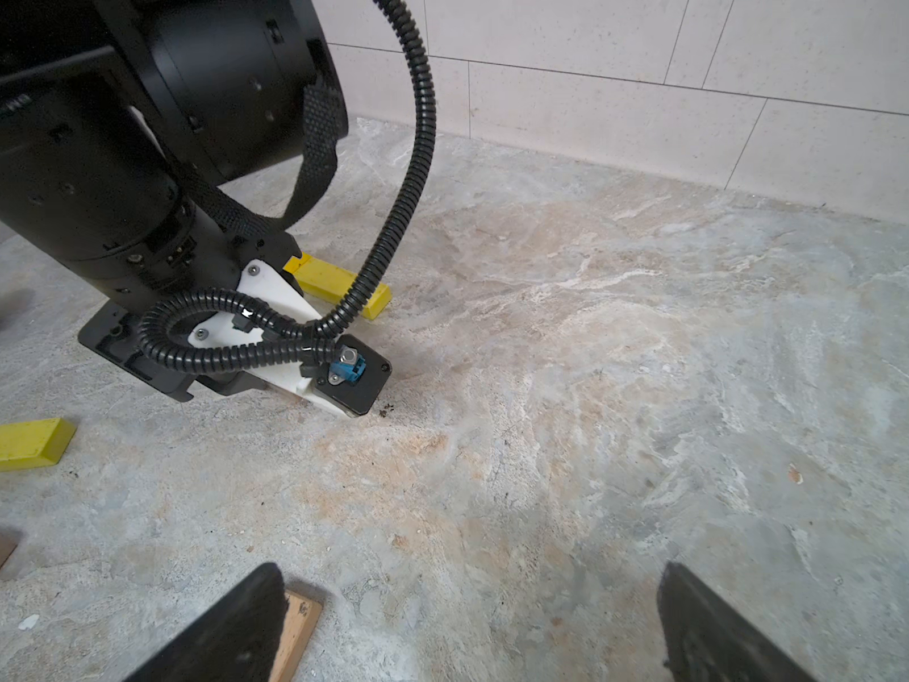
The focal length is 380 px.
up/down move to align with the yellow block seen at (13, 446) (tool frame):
down: 0.08 metres
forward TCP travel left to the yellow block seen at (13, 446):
0.14 metres
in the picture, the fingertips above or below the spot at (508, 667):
above
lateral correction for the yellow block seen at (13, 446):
left
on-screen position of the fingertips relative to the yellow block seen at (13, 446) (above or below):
below
